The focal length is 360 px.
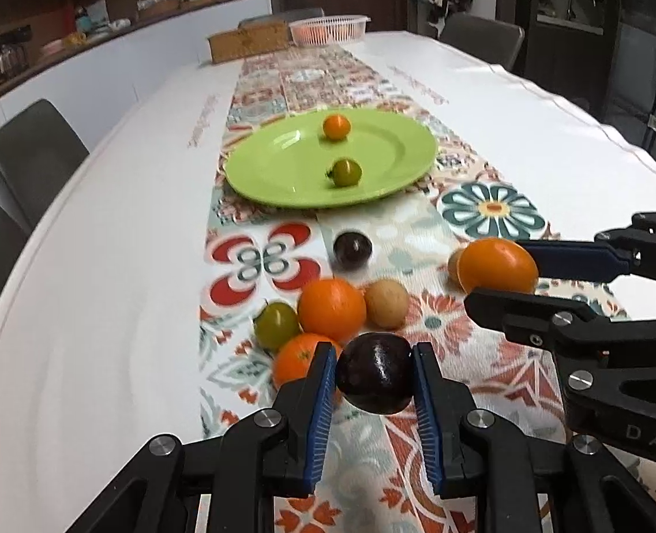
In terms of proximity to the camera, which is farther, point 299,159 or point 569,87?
point 569,87

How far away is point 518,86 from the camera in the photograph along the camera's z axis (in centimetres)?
55.0

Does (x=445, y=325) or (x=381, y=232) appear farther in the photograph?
(x=381, y=232)

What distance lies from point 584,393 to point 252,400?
0.167 m

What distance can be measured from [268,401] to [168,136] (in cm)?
49.0

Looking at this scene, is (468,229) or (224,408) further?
(468,229)

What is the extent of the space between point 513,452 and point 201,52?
7.209 ft

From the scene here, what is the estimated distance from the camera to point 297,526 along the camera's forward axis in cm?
13.5

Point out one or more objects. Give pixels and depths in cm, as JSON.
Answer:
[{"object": "dark plum", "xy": [375, 372], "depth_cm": 10.9}, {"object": "orange", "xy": [297, 359], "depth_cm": 16.8}]

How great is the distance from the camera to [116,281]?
27.7cm

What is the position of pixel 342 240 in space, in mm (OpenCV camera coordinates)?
(10, -18, 244)

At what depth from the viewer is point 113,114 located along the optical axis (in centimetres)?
140.0

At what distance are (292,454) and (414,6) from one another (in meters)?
2.626

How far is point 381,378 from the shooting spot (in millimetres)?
108

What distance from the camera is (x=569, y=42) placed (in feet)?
5.094

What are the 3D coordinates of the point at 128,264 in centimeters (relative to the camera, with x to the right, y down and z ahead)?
(-18.5, -0.1, 29.1)

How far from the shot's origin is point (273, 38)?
3.079 ft

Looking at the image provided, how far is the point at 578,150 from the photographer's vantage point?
13.93 inches
